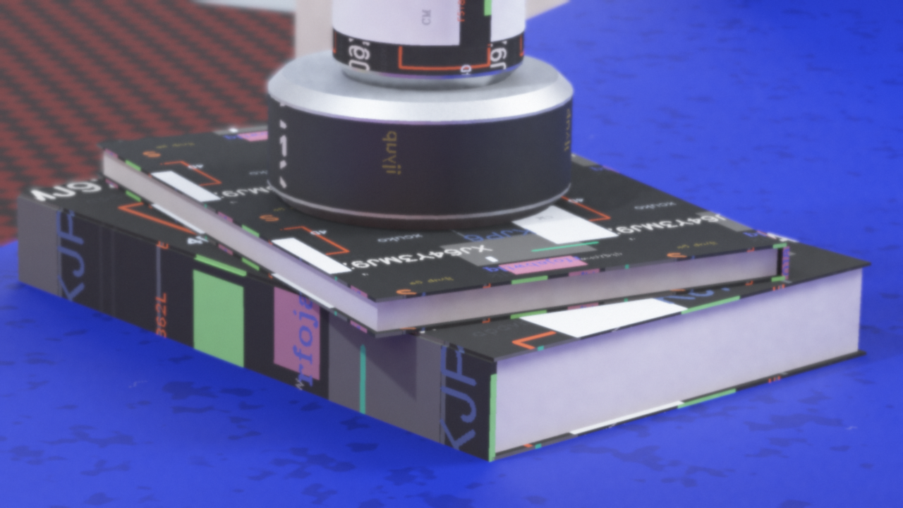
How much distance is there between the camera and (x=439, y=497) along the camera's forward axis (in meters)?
0.75

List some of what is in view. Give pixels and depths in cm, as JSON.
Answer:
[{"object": "can", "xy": [418, 147], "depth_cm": 83.0}]

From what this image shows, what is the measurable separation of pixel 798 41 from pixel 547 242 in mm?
466

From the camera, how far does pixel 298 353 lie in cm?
82.2

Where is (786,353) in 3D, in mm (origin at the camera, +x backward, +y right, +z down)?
(-842, 90, 27)

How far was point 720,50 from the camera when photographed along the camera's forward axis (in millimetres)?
1255

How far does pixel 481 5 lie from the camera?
2.751 ft

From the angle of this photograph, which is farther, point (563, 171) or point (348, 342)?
point (563, 171)

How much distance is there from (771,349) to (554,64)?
402 millimetres

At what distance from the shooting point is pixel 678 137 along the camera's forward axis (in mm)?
1107

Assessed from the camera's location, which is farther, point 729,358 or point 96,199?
point 96,199

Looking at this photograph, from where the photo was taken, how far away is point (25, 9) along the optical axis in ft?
19.10

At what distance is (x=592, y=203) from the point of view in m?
0.87

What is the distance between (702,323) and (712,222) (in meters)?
0.04

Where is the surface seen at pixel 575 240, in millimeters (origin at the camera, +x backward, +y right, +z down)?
(-832, 33, -3)

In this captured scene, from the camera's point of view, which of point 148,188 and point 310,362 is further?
point 148,188

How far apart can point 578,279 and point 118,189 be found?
0.17 m

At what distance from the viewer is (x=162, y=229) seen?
0.88 metres
